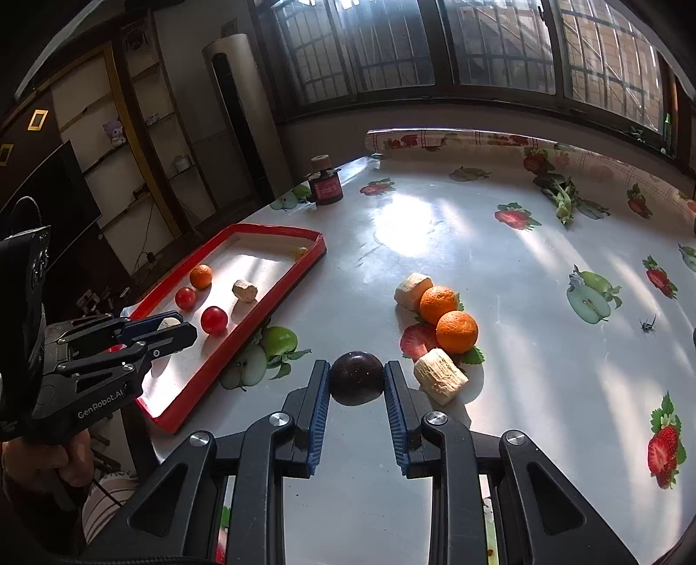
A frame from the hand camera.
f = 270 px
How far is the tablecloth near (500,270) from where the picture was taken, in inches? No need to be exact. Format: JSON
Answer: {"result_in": 11}
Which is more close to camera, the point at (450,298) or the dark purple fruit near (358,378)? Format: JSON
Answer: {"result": "dark purple fruit near (358,378)"}
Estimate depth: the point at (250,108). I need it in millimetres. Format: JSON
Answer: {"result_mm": 1451}
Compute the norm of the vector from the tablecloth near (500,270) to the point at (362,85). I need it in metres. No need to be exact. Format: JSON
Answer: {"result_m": 1.80}
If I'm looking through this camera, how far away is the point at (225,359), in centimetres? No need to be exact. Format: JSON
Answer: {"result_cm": 23}
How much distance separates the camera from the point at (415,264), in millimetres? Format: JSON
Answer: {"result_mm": 304}
